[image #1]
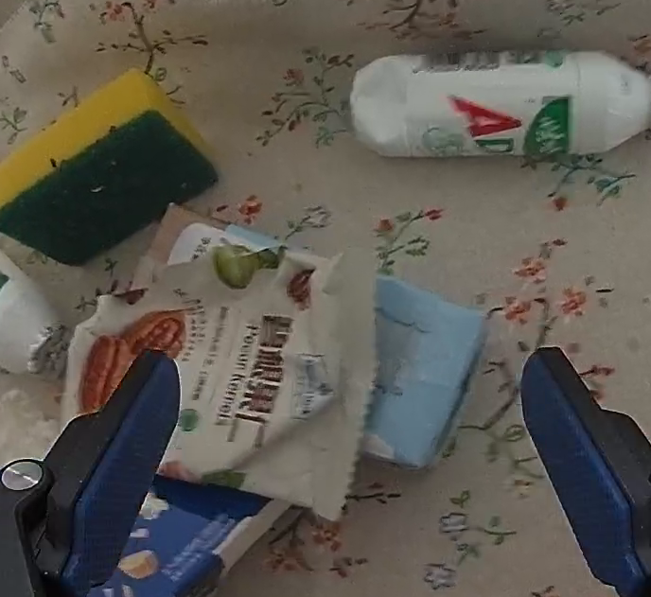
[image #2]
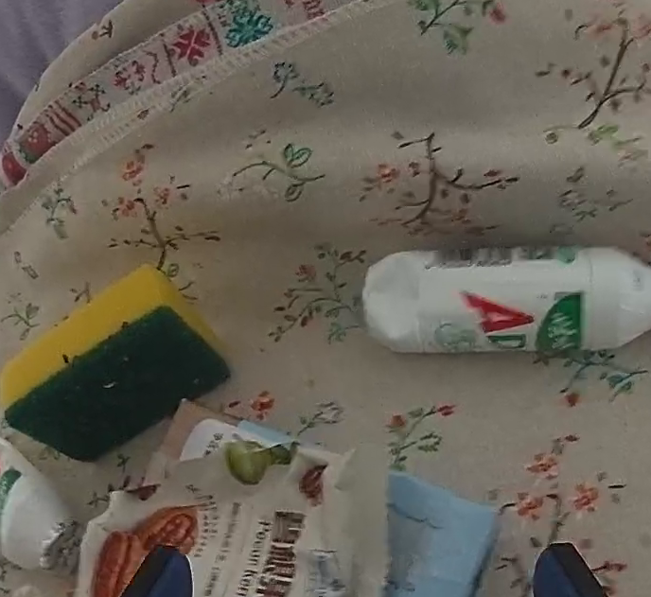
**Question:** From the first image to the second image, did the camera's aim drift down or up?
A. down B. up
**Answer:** B.

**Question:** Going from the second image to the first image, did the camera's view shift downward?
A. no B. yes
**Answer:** B.

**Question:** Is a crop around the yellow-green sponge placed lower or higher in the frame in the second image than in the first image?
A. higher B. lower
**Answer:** B.

